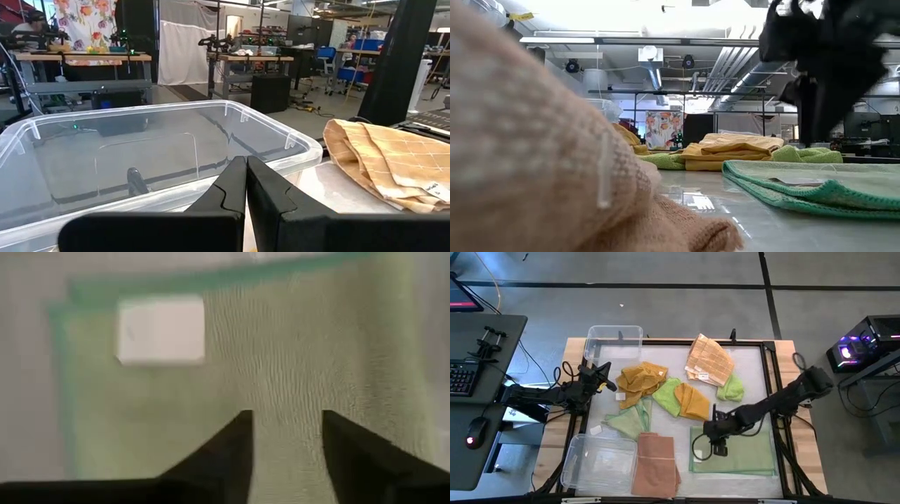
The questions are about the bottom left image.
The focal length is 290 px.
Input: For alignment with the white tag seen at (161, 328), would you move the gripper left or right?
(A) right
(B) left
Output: B
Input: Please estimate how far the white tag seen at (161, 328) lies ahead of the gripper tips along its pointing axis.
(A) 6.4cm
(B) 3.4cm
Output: A
